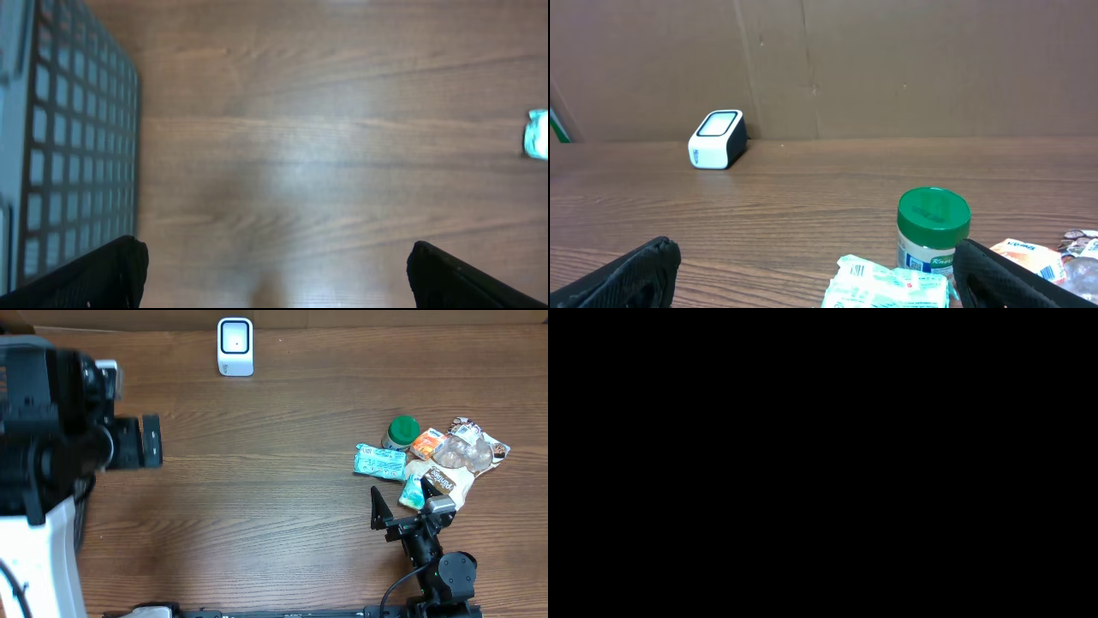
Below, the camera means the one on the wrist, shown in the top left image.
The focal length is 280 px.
### Along the approach direction, how far is the grey lattice basket near (69, 146) past the fingertips? Tell me briefly.
Around 0.174 m forward.

### The grey lattice basket near (69, 146) — left of the gripper or not?
Yes

